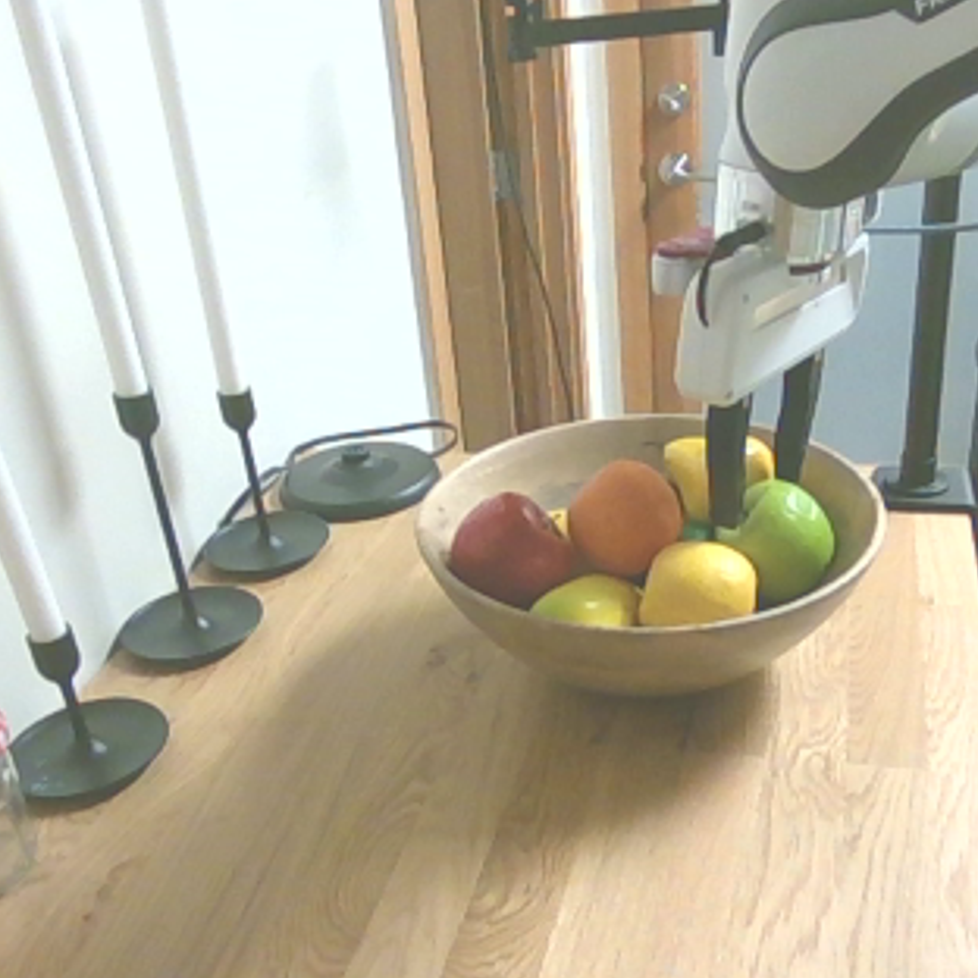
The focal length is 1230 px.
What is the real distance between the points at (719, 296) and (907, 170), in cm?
12.8
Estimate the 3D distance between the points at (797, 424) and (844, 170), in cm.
28.5
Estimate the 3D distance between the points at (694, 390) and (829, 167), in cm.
17.0
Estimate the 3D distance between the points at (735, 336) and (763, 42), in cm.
16.6
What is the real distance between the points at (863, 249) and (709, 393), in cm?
18.7
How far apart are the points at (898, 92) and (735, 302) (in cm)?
16.3
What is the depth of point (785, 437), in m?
0.852
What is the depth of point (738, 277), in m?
0.687
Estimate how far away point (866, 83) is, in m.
0.548
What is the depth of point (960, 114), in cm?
59.2
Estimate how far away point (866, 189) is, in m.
0.581
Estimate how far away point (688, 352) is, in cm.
70.7
